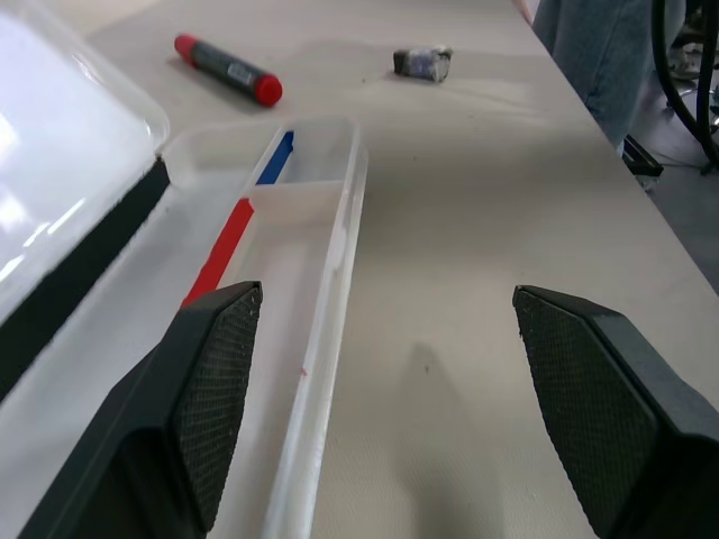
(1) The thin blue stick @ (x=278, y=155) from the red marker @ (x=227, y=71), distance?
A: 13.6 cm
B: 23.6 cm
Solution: A
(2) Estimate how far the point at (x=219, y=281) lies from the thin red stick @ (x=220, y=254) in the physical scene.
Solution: 1.5 cm
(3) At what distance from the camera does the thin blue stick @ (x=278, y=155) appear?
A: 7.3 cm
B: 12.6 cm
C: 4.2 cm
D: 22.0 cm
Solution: D
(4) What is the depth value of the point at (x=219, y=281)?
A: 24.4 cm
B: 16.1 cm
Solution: B
